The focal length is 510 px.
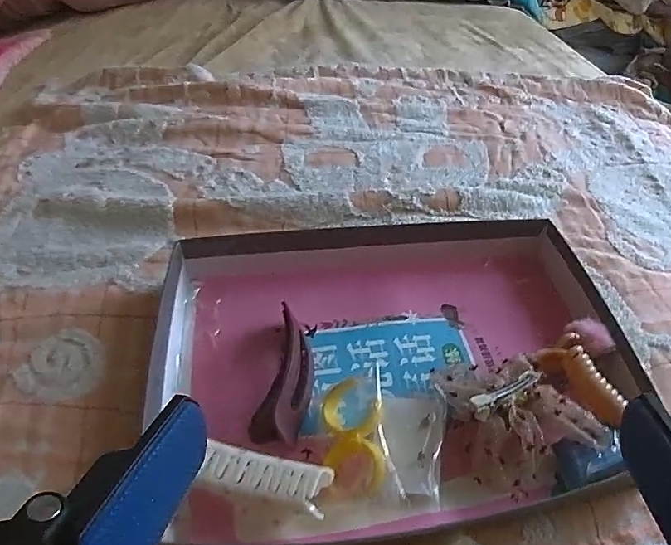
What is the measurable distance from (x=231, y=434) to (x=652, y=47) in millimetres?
1823

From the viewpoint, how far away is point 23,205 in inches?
18.18

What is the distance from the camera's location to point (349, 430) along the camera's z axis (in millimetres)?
276

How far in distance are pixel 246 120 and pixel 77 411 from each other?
38.1 centimetres

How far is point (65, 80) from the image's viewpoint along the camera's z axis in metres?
0.713

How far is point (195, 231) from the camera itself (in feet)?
1.425

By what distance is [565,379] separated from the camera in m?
0.291

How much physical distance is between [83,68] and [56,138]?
28.4 cm

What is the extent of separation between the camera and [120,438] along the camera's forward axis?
28.9cm

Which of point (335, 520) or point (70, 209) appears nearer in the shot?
point (335, 520)

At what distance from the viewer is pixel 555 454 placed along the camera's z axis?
269mm

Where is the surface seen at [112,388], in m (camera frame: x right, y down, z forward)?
(-0.152, 0.077, 0.315)

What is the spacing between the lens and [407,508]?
260mm

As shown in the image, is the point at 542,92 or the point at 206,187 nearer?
the point at 206,187

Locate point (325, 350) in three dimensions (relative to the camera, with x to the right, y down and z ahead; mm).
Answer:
(-7, 52, 343)

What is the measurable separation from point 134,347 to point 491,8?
1.098 meters

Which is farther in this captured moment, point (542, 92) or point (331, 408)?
point (542, 92)

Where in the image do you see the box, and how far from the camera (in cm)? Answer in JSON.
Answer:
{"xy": [576, 278], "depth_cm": 36.0}
